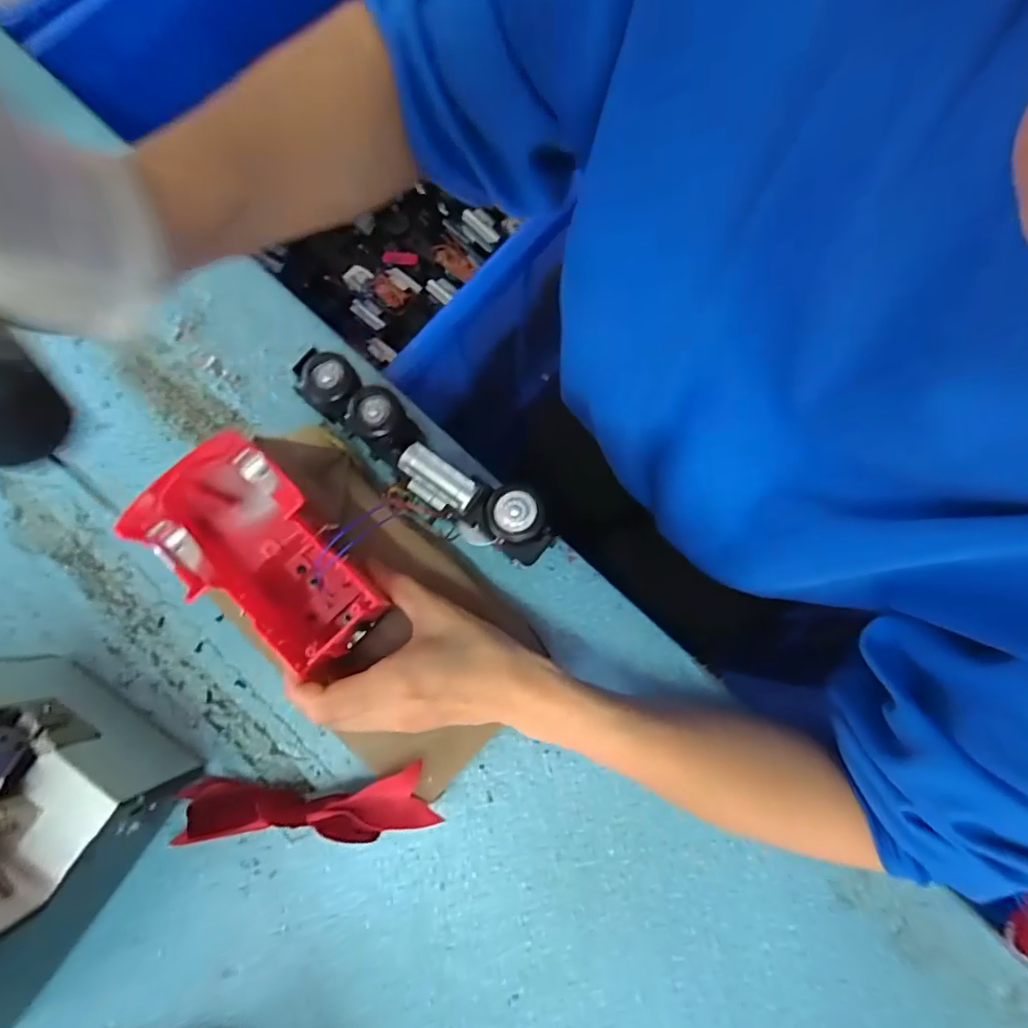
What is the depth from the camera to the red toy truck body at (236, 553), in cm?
28.9
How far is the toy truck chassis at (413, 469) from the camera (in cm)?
32.4
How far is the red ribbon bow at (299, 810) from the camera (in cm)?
32.0
